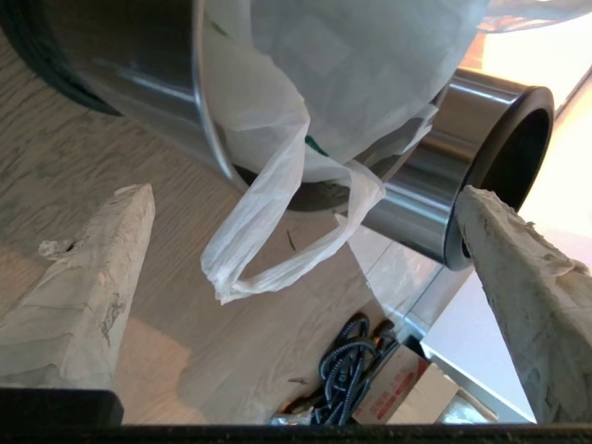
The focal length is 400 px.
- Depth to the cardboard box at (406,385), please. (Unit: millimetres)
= 1372
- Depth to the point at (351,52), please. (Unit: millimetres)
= 253
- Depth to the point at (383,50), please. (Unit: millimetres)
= 246
